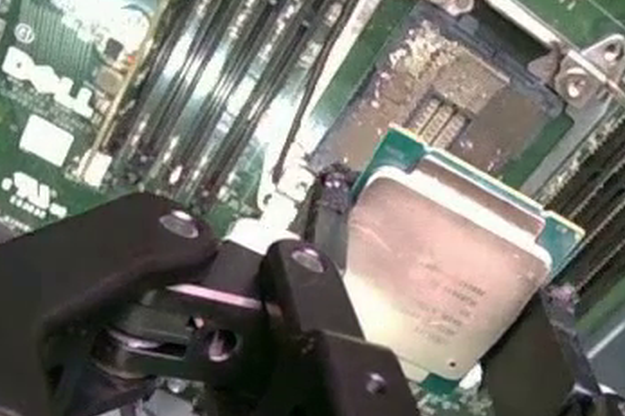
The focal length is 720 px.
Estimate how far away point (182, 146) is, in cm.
21.1
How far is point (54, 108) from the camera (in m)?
0.21
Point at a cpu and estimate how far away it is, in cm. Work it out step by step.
Position in the image: (445, 269)
Endpoints: (349, 218), (518, 315)
Size in pixels = sqrt((518 - 349)**2 + (315 - 218)**2) = 195 px
Physical size ~ 4.1 cm
Distance = focal length * physical size / size in pixels = 720 * 4.1 / 195 = 15.1 cm
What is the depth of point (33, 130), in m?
0.21
